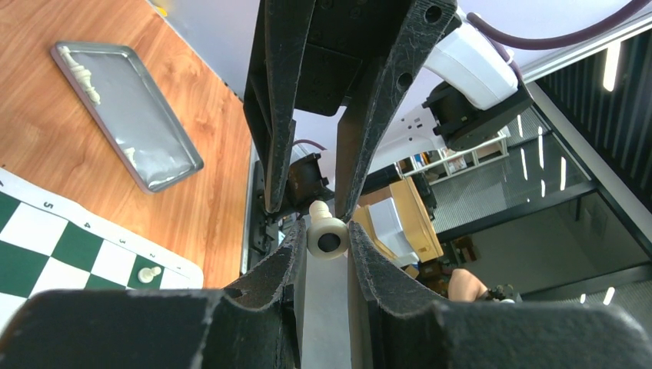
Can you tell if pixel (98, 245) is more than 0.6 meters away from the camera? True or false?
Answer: false
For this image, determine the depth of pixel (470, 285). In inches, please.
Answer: approx. 42.5 inches
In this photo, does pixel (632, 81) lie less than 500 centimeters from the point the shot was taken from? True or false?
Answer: true
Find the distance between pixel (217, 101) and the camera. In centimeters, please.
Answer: approx. 63.0 centimeters
